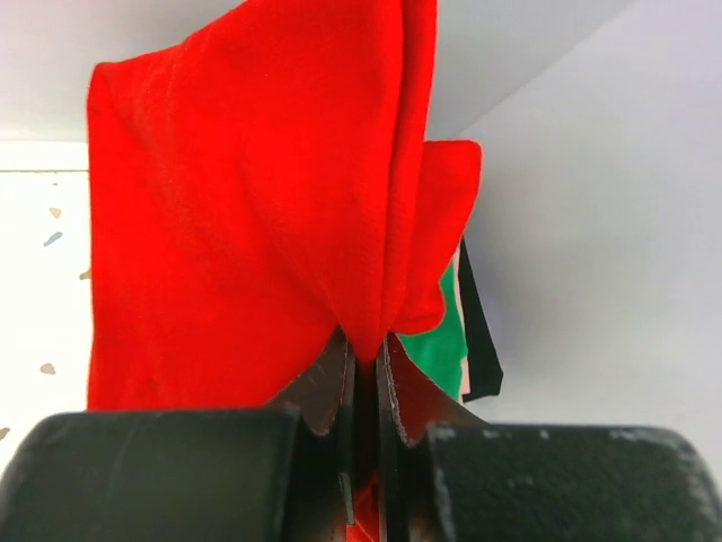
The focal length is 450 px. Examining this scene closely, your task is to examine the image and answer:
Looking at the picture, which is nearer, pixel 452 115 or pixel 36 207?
pixel 36 207

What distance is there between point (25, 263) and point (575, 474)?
387mm

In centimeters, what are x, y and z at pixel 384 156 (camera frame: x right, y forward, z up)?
(0.4, 11.5, 3.1)

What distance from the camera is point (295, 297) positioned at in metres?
0.145

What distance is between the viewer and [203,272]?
16.0 cm

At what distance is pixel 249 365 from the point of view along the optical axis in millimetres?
160

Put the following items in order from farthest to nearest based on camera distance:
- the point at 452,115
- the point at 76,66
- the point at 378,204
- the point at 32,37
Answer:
the point at 452,115
the point at 76,66
the point at 32,37
the point at 378,204

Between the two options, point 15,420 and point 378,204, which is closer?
point 378,204

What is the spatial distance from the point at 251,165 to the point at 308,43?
40mm

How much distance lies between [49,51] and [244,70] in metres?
0.175

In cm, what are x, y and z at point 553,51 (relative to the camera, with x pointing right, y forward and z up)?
(13.1, 31.3, 16.2)

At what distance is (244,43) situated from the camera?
0.425 feet

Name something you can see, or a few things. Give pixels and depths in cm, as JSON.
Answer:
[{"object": "red shirt", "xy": [227, 226], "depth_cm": 14.8}]

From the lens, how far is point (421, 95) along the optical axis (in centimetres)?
11.4

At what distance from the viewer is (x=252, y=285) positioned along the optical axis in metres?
0.152

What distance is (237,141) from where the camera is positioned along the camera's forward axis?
0.466 ft

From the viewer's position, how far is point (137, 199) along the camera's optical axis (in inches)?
6.69

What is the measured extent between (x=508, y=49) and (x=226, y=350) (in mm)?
278
